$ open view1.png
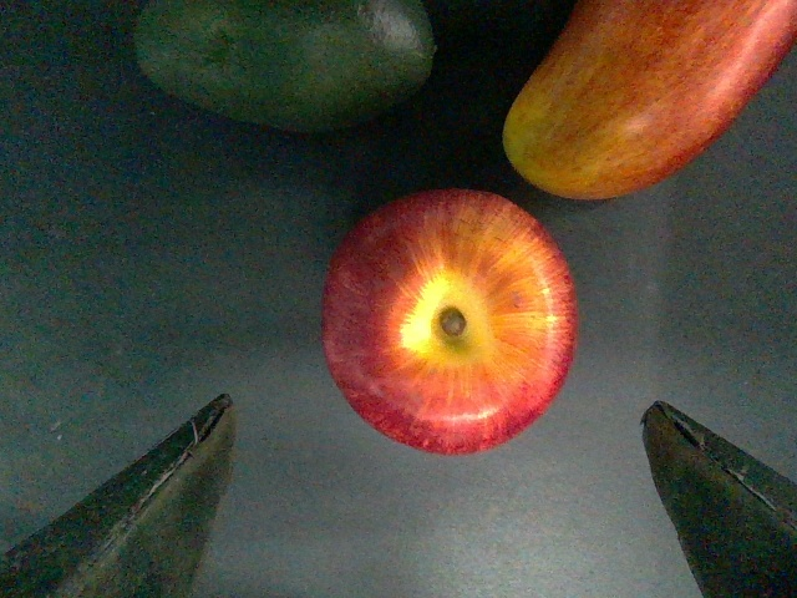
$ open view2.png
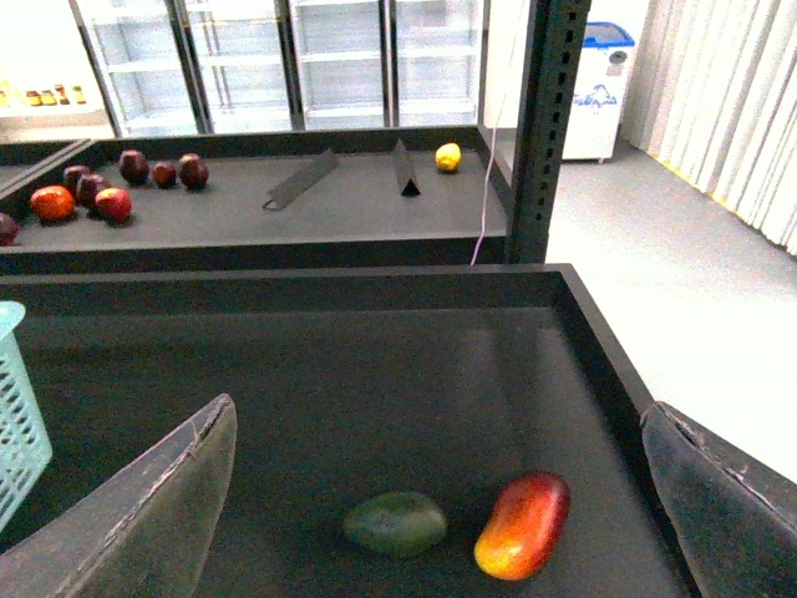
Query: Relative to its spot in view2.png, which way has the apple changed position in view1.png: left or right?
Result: Right.
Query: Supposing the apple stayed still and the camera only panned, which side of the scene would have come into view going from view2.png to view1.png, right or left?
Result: Left.
